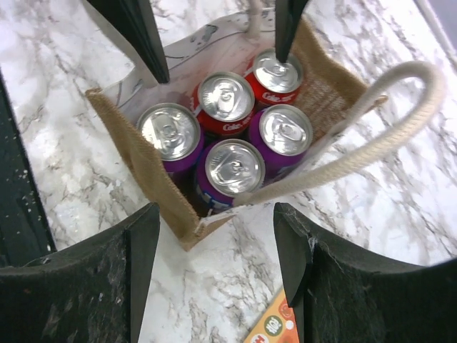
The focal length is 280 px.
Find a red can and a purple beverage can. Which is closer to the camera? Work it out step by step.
Red can: pixel (275, 81), depth ≈ 28.7 cm
Purple beverage can: pixel (167, 125), depth ≈ 24.8 cm
Compare the depths: 24.8 < 28.7
Answer: purple beverage can
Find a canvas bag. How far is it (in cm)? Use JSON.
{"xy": [333, 96], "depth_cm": 29.3}
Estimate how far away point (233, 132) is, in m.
0.27
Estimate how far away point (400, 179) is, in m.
0.43
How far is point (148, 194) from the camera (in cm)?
32.0
